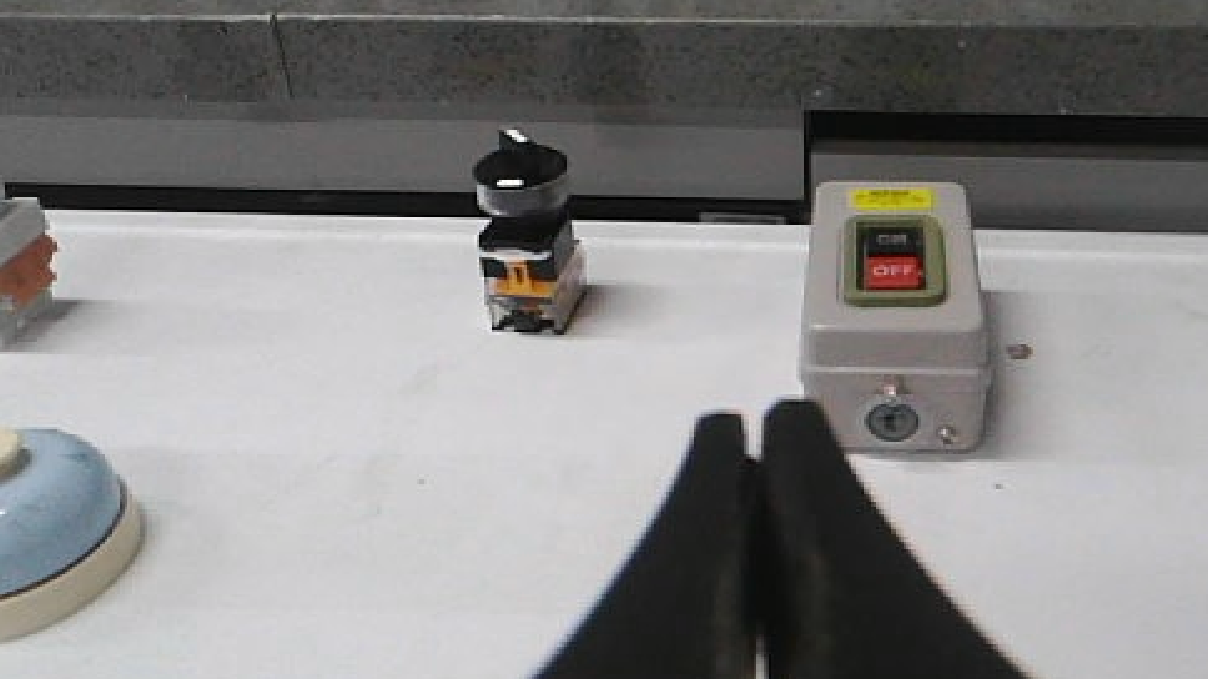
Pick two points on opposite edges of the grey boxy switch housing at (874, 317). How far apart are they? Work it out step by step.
Physical size ≈ 5.5 cm
Opposite edges: (804, 317), (984, 317)
Size in pixels = 984 - 804 = 180 px
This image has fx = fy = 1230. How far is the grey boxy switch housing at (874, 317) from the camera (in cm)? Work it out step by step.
Distance = focal length * physical size / size in pixels = 1230 * 5.5 / 180 = 37.6 cm
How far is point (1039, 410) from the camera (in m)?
0.415
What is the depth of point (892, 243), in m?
0.413
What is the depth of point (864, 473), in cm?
39.0
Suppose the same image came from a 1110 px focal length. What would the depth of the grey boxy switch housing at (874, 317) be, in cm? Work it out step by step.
Distance = focal length * physical size / size in pixels = 1110 * 5.5 / 180 = 33.9 cm
